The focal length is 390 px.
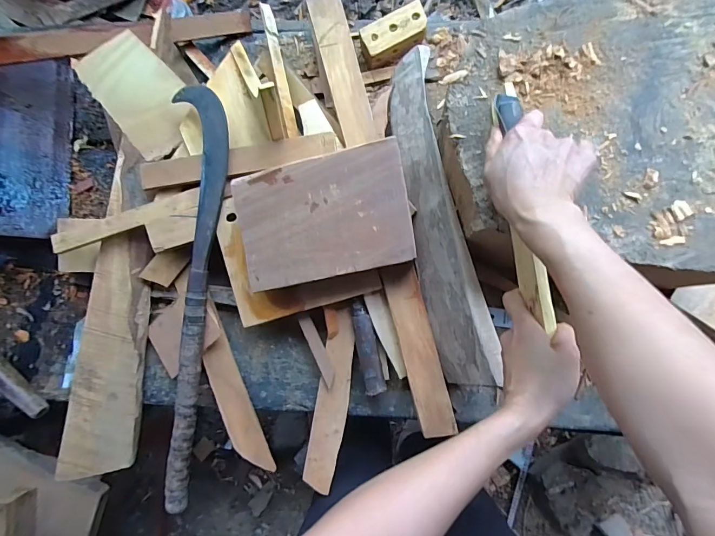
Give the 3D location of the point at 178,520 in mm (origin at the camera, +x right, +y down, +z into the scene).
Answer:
(-585, 825, 1257)

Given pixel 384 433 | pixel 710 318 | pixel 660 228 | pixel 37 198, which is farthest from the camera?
pixel 384 433

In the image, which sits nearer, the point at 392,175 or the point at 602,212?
the point at 602,212

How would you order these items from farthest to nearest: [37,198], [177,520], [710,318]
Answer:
[177,520] > [37,198] > [710,318]

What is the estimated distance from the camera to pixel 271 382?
0.634 m

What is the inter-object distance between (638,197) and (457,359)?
0.285 metres

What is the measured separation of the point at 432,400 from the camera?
1.795ft

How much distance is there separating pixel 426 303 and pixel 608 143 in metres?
0.293

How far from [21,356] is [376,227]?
66.8 cm

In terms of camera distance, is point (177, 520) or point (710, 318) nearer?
point (710, 318)

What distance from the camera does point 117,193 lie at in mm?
608

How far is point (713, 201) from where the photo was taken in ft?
1.324

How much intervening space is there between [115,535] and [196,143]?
1.278 metres

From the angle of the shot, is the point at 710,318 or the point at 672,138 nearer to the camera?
the point at 672,138

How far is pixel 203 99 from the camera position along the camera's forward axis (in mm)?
559

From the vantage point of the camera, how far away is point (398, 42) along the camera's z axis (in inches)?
24.22

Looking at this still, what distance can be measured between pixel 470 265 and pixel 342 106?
0.293 metres

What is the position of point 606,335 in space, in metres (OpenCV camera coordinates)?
(0.164, 0.044, 0.253)

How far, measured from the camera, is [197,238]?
57.4 centimetres

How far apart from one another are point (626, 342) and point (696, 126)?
1.072ft

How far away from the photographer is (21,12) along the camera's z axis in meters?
1.239

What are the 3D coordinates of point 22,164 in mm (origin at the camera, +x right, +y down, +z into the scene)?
(-549, -170, 633)

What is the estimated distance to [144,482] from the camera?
1.272m
